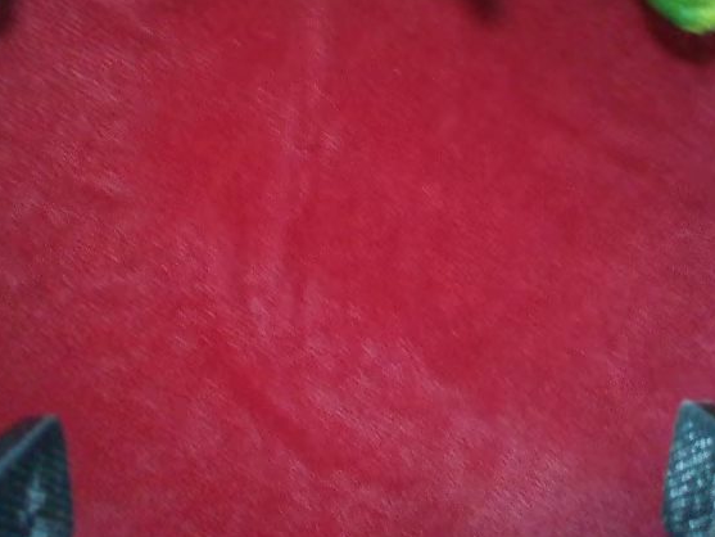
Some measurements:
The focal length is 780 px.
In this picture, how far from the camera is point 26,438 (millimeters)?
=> That's 107 mm.
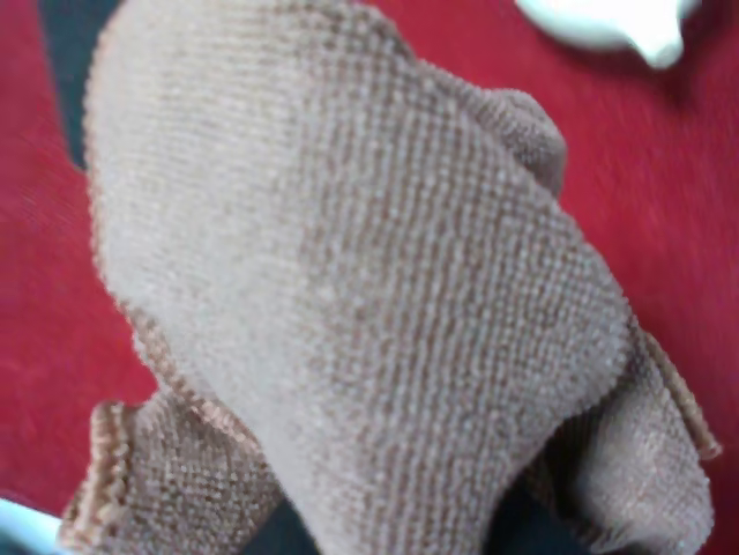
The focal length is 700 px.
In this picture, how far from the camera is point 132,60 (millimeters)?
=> That's 79 mm.
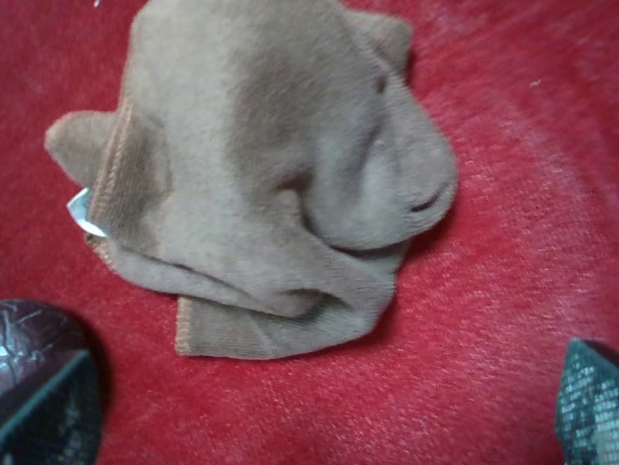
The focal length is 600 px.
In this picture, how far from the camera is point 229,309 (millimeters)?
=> That's 220 mm.
